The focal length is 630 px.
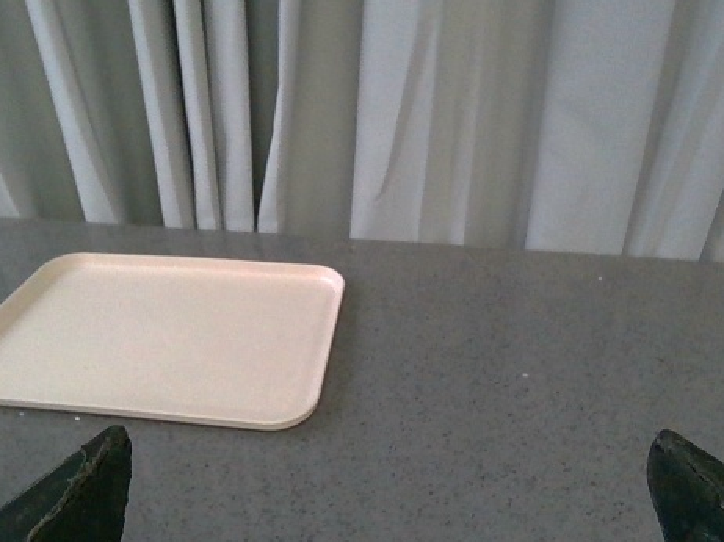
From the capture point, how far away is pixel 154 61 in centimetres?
62.9

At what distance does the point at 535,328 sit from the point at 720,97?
0.256 metres

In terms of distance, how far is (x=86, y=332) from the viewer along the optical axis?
54.2cm

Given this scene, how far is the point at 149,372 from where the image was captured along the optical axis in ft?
1.621

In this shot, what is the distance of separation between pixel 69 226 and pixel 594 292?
59.7cm

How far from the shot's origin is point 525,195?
677 mm

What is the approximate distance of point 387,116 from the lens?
612mm

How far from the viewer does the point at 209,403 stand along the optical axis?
463mm

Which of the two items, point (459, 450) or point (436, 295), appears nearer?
point (459, 450)

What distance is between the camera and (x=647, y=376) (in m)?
0.500

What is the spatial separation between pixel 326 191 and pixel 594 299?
1.004 feet

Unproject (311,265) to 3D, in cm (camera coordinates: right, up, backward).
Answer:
(-5.1, 0.5, -62.6)

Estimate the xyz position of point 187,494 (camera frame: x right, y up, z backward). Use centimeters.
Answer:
(-11.2, -14.3, -38.8)

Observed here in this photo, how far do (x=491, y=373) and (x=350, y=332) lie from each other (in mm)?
127

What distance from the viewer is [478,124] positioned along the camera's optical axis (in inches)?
24.65

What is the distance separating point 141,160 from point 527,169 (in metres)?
0.434

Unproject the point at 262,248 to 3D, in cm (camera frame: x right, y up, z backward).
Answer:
(-11.1, 2.5, -69.4)

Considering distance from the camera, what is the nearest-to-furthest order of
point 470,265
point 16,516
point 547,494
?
point 16,516
point 547,494
point 470,265

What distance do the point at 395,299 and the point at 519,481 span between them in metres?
0.236

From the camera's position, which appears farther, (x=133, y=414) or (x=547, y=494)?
(x=133, y=414)

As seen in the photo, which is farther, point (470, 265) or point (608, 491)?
point (470, 265)

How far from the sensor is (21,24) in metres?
0.660

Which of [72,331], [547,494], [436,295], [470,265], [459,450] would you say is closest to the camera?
[547,494]
